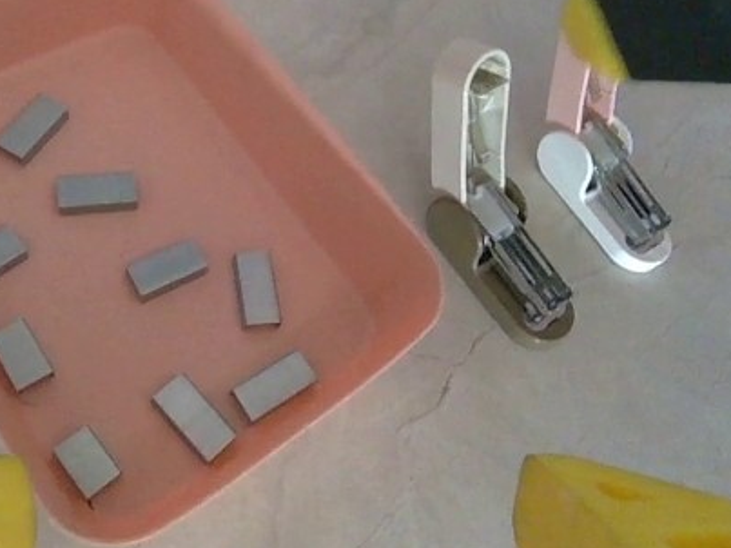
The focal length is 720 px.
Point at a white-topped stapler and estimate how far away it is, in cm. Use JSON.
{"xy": [490, 213], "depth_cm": 25.4}
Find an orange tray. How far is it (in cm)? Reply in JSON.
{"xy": [280, 149], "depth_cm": 25.5}
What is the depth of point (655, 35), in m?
0.195
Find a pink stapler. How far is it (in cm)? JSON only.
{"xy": [603, 167], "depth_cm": 28.0}
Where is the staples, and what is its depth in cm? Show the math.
Pixel: (167, 267)
Opposite edges: (133, 283), (201, 252)
Size in pixels = sqrt((201 - 133)^2 + (283 - 252)^2) = 75 px
True size ≈ 2.5 cm
Distance = focal length * true size / size in pixels = 720 * 2.5 / 75 = 24.0 cm
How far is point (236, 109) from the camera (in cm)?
26.6
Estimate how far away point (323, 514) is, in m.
0.219
